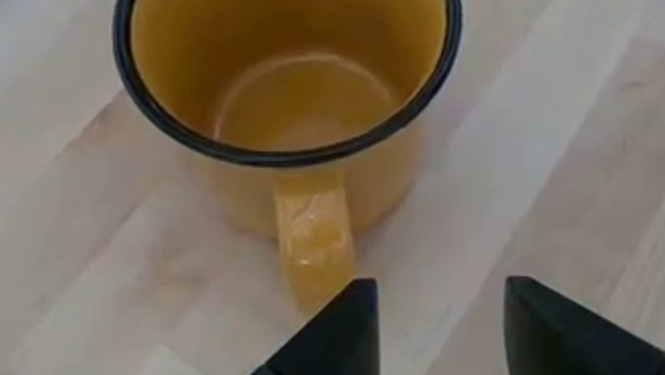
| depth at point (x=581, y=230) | 11 inches |
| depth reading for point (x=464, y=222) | 11 inches |
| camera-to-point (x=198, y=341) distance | 11 inches |
